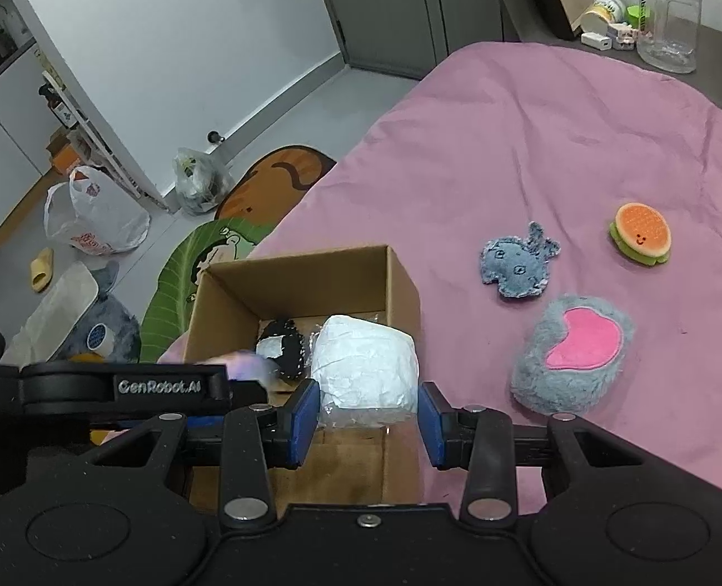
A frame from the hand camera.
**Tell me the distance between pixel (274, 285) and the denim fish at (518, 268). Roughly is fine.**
The distance is about 20 cm.

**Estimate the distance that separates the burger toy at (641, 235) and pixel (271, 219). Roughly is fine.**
approx 100 cm

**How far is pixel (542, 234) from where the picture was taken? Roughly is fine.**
34 cm from the camera.

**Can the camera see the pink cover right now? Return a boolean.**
True

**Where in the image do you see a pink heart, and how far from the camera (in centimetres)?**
(574, 357), 23 cm

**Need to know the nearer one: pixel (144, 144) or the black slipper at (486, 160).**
I can't see the black slipper here.

